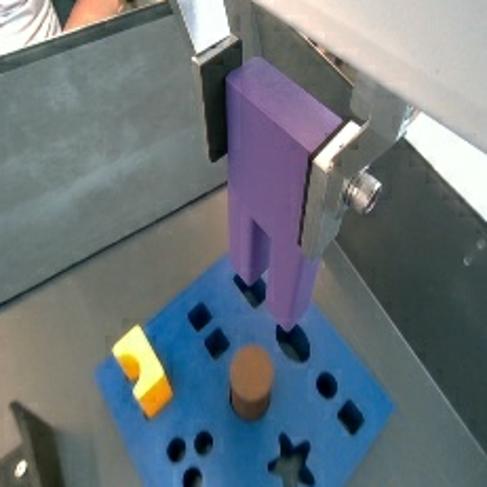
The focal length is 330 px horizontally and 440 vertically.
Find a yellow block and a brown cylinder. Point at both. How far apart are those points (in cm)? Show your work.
Yellow block: at (133, 353), depth: about 30.9 cm
Brown cylinder: at (251, 372), depth: about 30.5 cm
Offset across the image: about 11.2 cm
Depth offset = 30.9 - 30.5 = 0.4 cm
Total distance = sqrt(offset across the image^2 + depth offset^2) = sqrt(11.2^2 + 0.4^2) = 11.2 cm
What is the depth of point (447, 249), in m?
0.364
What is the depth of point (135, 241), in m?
0.488
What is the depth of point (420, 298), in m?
0.402
